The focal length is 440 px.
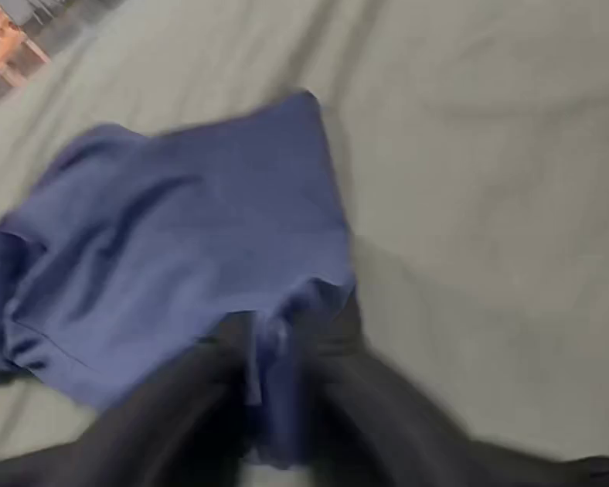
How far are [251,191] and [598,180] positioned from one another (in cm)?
17.3

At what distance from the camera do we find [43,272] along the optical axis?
0.838 feet

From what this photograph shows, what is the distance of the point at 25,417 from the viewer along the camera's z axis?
0.251m

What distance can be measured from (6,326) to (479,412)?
27.9cm

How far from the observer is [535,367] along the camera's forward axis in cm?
14.5

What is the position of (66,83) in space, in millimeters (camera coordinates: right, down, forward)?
(-417, -265, 655)

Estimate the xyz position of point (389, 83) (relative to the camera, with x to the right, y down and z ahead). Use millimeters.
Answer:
(53, -96, 254)

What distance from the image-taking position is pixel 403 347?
0.174m

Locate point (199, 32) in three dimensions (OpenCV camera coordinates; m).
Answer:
(-0.123, -0.243, 0.457)

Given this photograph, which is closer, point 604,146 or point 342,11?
point 604,146

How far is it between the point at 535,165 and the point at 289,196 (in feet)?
0.402

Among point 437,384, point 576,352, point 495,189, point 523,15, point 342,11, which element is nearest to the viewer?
point 576,352

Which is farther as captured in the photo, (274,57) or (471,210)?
(274,57)

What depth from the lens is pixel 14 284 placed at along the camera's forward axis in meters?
0.271

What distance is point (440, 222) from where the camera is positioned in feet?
0.634

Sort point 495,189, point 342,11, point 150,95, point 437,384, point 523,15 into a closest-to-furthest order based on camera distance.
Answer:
1. point 437,384
2. point 495,189
3. point 523,15
4. point 342,11
5. point 150,95

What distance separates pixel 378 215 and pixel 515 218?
0.065m

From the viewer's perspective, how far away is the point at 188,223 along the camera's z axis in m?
0.241

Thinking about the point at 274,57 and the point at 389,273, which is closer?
the point at 389,273

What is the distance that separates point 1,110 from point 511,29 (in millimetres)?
1106

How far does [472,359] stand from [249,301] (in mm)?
87

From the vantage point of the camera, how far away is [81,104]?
20.92 inches

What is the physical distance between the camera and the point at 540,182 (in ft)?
0.578
